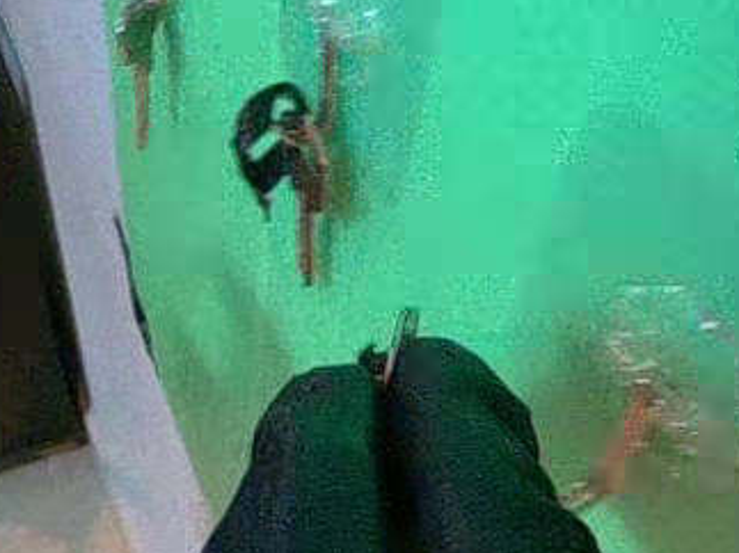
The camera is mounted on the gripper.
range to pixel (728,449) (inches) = 4
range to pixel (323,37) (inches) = 7
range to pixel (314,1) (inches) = 7
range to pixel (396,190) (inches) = 7
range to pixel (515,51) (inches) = 5
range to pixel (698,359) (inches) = 4
